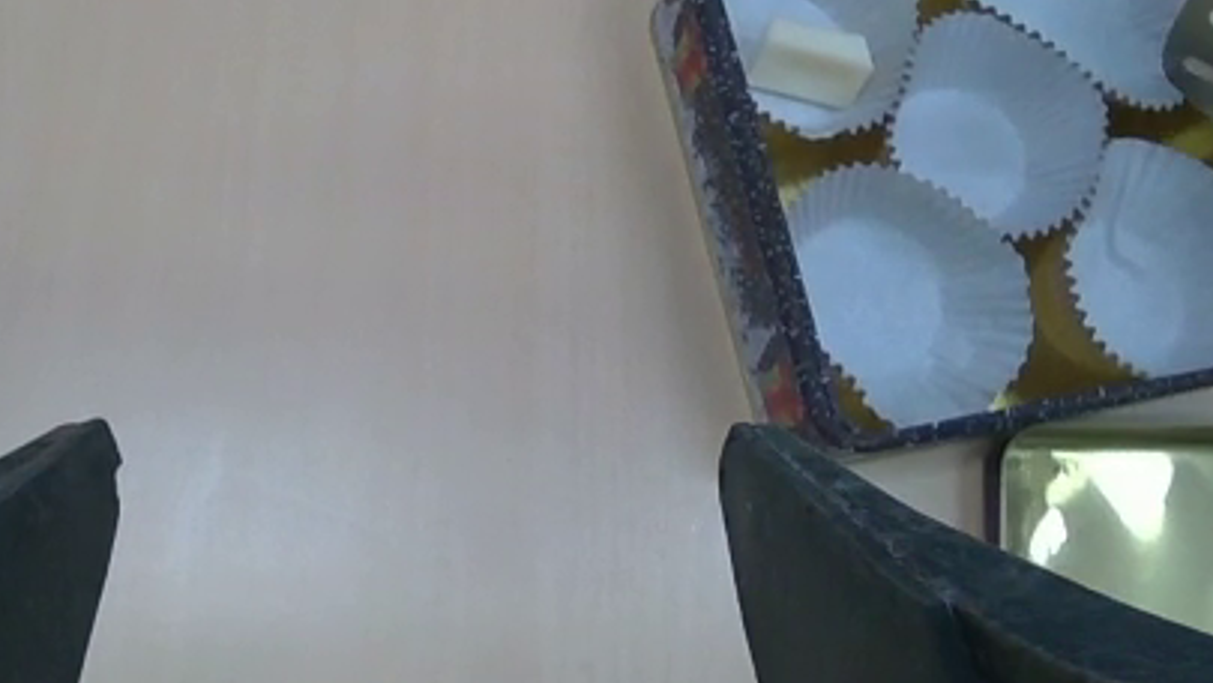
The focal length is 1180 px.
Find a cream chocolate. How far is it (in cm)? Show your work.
Location: (807, 55)
Edge pixels: (759, 49), (866, 78)
Size in the image = sqrt((866 - 759)**2 + (78 - 49)**2) = 111 px
Physical size ~ 3.5 cm
Distance = focal length * physical size / size in the image = 1180 * 3.5 / 111 = 37.2 cm
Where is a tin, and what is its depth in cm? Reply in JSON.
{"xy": [729, 226], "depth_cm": 35.8}
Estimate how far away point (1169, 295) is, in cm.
37.6
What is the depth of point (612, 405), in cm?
36.3
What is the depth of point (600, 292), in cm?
37.2
